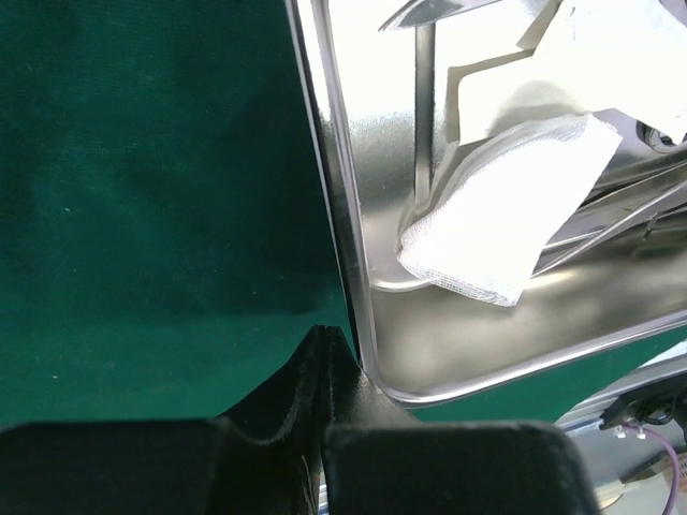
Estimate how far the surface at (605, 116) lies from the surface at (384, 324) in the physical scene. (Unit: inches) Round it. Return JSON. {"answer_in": 4}
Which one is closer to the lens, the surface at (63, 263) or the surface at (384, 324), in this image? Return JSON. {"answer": "surface at (63, 263)"}
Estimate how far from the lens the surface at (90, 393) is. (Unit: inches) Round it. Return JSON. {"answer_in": 6}
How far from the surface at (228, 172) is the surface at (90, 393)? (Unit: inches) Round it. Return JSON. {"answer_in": 4}
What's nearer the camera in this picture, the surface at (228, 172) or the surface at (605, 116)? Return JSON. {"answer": "surface at (228, 172)"}
